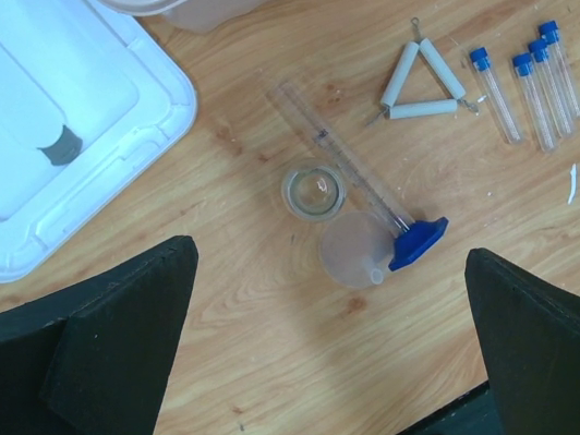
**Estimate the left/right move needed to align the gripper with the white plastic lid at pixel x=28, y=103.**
23.5 centimeters to the left.

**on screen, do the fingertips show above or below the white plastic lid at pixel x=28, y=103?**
Below.

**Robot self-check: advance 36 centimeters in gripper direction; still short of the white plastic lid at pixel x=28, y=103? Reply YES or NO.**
NO.

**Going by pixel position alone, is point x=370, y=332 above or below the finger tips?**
Below.

